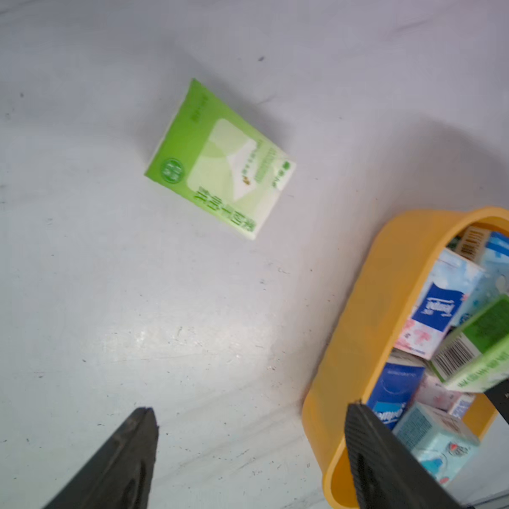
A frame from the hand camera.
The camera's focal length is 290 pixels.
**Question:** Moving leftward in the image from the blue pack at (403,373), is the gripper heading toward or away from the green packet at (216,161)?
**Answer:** Toward.

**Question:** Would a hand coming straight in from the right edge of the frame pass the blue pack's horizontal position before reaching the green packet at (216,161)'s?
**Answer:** Yes.

